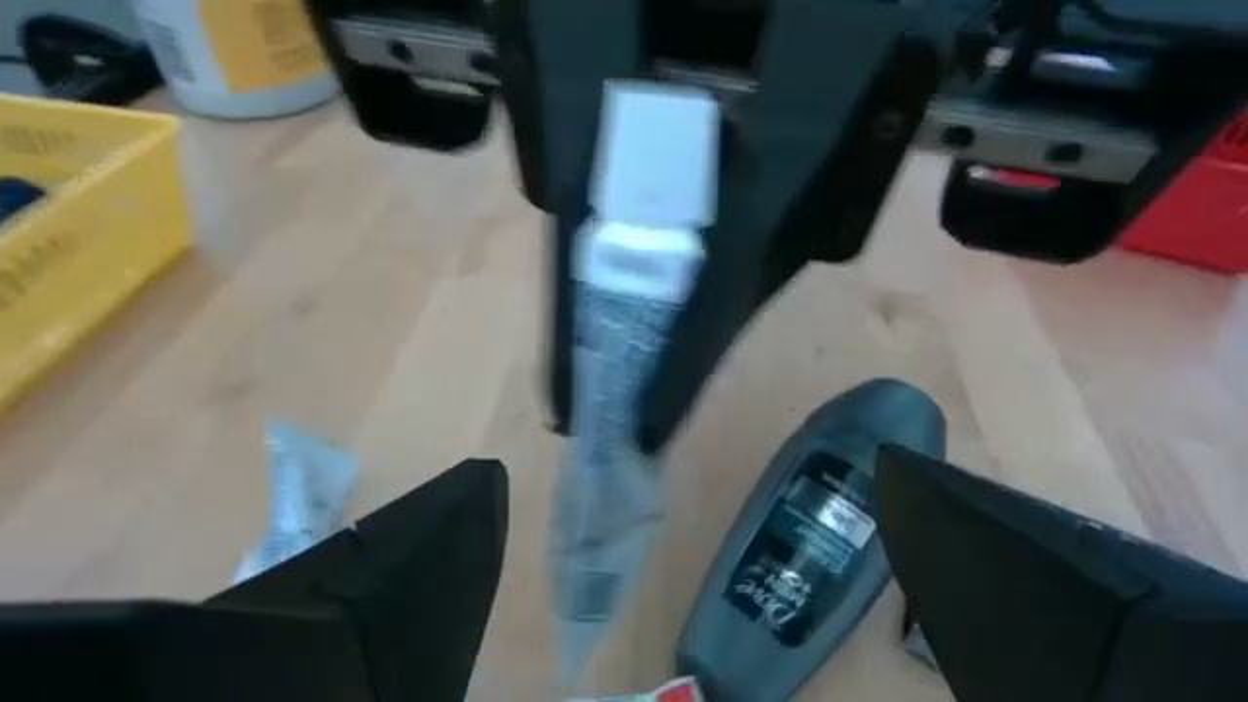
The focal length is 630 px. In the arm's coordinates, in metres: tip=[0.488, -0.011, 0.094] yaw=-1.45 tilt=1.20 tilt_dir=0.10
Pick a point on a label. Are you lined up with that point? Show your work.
Label: pixel (816, 533)
Going straight down, the gripper lands at: (687, 467)
Offset right in the picture: about 0.043 m
Offset up in the picture: about 0.025 m (as if seen from straight overhead; perspective puts the point's pixel below the landing spot)
Picture right, in the arm's axes = (cos(yaw), sin(yaw)) = (cos(-1.45), sin(-1.45)) = (0.121, -0.993)
Picture up, in the arm's axes = (-sin(yaw), cos(yaw)) = (0.993, 0.121)
Move = offset right * picture right + offset up * picture up = 0.043 * (0.121, -0.993) + 0.025 * (0.993, 0.121) = (0.030, -0.040) m
Target = tip + move = (0.488, -0.011) + (0.030, -0.040) = (0.518, -0.051) m
Length of the move = sqrt(0.030^2 + (-0.040)^2) = 0.050 m
Lined up (within 0.02 m)? 0.050 >= 0.02, so no
